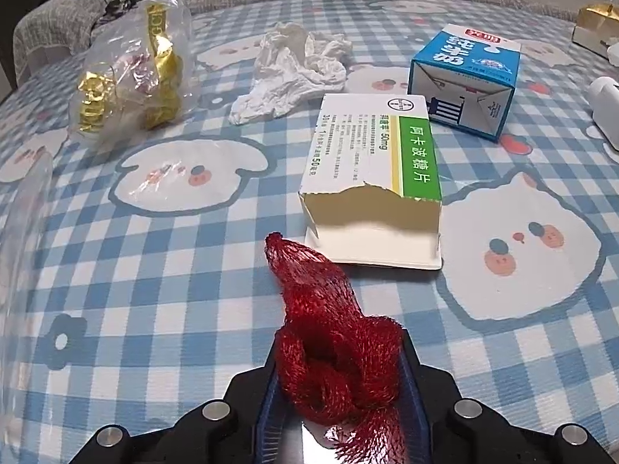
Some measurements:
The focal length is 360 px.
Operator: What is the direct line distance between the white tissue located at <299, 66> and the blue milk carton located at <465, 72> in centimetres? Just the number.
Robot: 11.9
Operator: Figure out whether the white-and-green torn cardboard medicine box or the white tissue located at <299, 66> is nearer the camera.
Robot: white-and-green torn cardboard medicine box
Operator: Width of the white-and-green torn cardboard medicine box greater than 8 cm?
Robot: no
